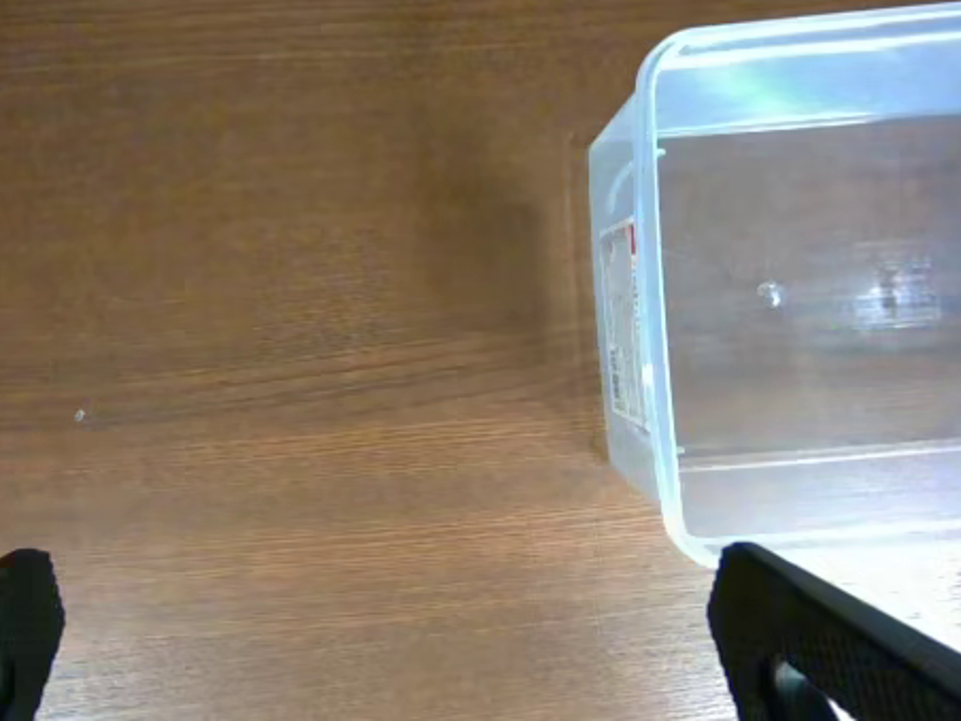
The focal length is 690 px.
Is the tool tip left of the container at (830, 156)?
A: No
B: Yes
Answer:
B
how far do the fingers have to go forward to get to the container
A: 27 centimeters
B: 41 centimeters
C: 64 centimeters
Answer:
A
